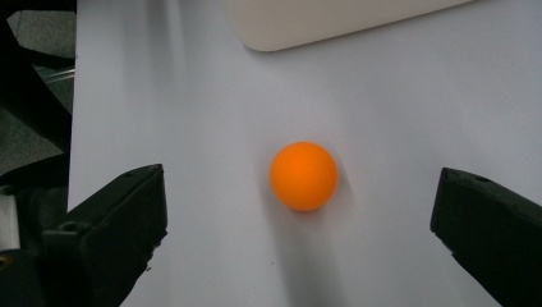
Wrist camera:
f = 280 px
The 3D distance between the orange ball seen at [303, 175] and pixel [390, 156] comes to 0.07 m.
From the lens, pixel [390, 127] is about 0.19 m away.
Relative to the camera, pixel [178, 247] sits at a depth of 0.17 m.
